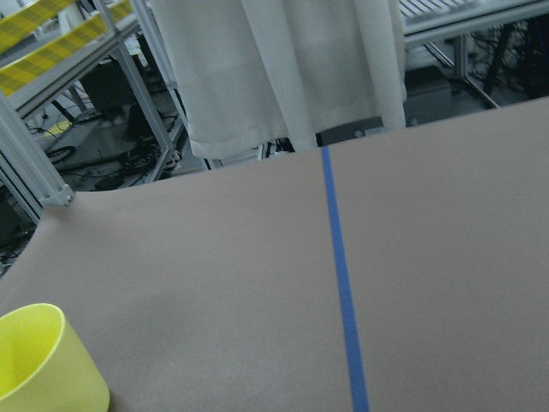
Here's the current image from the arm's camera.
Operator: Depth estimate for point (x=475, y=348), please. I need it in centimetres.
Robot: It's roughly 26.5 centimetres from the lens.
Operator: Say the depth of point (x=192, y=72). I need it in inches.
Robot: It's 41.9 inches away.
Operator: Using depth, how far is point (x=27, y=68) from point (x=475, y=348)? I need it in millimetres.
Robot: Looks like 1746 millimetres.
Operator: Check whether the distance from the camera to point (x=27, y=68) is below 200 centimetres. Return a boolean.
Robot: true
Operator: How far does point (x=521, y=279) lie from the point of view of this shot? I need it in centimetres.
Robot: About 29.7 centimetres.
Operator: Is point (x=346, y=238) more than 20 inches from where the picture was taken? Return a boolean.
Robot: false
